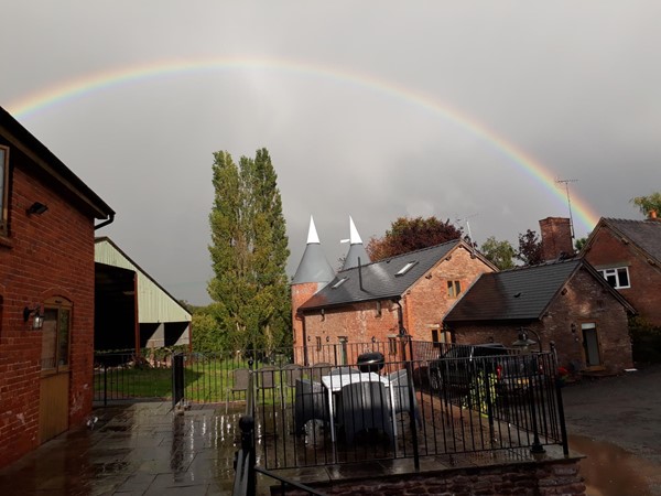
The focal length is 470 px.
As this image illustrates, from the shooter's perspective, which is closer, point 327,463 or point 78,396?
point 327,463

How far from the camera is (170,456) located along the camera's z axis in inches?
271

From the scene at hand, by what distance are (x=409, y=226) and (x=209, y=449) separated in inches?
1650

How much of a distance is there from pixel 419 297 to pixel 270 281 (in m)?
14.6

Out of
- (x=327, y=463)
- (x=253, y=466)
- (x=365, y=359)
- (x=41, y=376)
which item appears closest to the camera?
(x=253, y=466)

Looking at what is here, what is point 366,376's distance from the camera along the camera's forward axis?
27.5ft

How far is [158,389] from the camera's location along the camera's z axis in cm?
1659

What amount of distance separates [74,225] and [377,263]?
21827mm

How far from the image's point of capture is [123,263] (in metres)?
26.3

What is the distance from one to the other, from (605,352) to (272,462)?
57.2ft

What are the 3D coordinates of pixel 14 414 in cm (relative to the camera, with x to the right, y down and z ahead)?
(-453, 240, 669)

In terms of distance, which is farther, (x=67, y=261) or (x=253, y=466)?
(x=67, y=261)

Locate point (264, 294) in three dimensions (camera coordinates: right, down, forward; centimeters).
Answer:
(-464, 332, 3303)

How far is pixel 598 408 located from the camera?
43.9 ft

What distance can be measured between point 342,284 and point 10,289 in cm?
2438

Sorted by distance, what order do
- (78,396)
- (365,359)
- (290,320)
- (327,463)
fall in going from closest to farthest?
(327,463) < (78,396) < (365,359) < (290,320)

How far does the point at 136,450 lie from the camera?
7.31 m

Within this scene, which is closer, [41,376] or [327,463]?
[327,463]

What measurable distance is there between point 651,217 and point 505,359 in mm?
30779

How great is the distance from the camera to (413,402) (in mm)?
6523

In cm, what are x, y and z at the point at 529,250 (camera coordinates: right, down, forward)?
(1844, 26, 4322)

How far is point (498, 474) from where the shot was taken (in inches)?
234

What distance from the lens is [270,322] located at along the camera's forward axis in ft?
111
